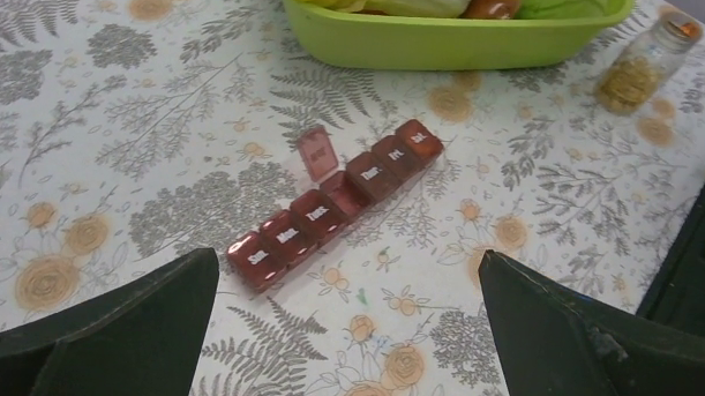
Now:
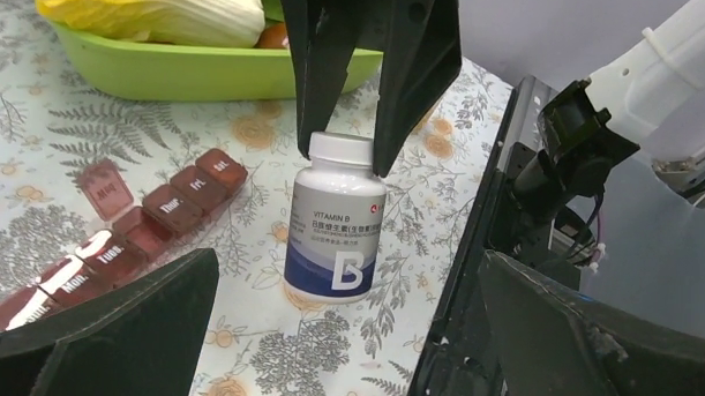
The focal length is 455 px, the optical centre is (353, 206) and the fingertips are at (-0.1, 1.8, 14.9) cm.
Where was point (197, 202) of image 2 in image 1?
[394, 172]
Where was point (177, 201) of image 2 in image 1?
[376, 169]
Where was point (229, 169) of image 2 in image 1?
[425, 141]
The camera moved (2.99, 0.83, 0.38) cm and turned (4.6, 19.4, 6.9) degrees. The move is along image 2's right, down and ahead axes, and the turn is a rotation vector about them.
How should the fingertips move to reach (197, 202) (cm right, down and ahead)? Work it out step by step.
Same point in image 1: (394, 172)
Lens distortion: small
With the camera's turn undone = (394, 172) rotated by (-4.6, -19.4, -6.9) degrees = (236, 213)
Parallax in x = 236 - 197 = 39 px
Pixels from centre = 236 - 353 = -117 px
Depth = (focal length * move right - pixels from centre * move ahead) / parallax = (455 * 2.99 - (-117) * 0.38) / 39 = (1360.45 - (-44.46)) / 39 = 1404.91 / 39 = 36.0 cm
Right of the camera = (x - centre x) * depth / focal length = (197 - 353) * 36.0 / 455 = -12.3 cm
Down from the camera = (y - centre y) * depth / focal length = (202 - 206) * 36.0 / 455 = -0.3 cm
Offset = (right, down, depth) - fingertips = (-12.3, -0.3, 36.0) - (-0.1, 1.8, 14.9) = (-12.2, -2.1, 21.1) cm
Would the fingertips close on that exact spot? no
